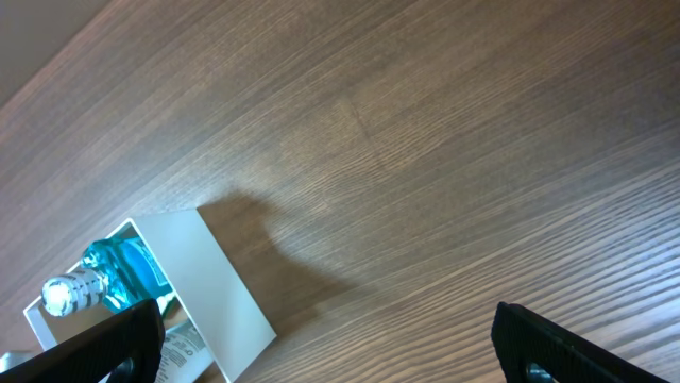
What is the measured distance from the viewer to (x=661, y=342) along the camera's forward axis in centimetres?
31.4

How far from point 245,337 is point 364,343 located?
0.130 m

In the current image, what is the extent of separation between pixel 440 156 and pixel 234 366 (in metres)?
0.289

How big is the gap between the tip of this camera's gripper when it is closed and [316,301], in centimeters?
31.6

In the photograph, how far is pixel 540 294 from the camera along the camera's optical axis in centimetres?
33.7

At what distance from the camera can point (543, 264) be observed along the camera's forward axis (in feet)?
1.099

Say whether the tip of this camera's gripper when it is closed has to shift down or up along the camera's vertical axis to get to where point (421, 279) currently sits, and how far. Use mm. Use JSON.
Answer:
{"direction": "down", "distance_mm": 59}

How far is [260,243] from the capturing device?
0.410 metres

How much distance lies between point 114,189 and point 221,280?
8.31 inches

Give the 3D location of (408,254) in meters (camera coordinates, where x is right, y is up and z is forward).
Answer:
(0.076, -0.069, 0.367)

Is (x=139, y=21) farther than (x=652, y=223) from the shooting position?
Yes

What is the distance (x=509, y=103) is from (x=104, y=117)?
19.61 inches

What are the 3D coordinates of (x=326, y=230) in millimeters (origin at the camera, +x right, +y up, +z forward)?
(-11, -45, 389)

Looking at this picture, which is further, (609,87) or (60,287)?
(609,87)

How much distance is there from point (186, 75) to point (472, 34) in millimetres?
333

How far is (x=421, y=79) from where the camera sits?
0.356 meters

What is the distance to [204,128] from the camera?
16.63 inches

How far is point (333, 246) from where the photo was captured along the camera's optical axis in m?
0.388

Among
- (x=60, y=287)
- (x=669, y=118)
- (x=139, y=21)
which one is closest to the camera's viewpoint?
(x=60, y=287)

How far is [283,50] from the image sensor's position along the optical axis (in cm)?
39.3

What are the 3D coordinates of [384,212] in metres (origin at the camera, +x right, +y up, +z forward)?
(0.051, -0.024, 0.372)

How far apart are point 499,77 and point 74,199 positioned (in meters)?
0.561

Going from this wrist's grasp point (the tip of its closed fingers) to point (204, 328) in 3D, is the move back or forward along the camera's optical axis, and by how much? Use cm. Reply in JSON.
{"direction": "forward", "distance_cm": 23.0}

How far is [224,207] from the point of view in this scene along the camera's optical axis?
0.420 metres

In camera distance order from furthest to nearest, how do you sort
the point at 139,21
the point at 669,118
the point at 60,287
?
the point at 139,21 > the point at 669,118 > the point at 60,287

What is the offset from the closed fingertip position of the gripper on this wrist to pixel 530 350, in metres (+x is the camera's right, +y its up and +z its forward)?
(0.045, -0.002, -0.016)

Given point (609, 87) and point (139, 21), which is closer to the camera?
point (609, 87)
